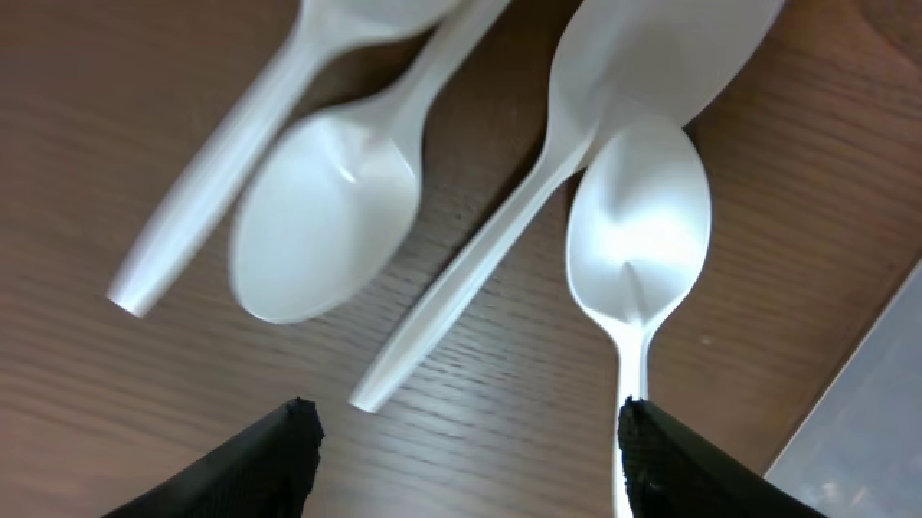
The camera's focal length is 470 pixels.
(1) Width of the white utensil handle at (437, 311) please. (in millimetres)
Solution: Around 11 millimetres
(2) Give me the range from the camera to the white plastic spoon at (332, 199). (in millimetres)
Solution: Around 117 millimetres
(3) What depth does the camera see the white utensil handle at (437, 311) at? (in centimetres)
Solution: Around 13.9 centimetres
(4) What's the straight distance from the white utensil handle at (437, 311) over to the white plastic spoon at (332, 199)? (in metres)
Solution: Around 0.045 metres
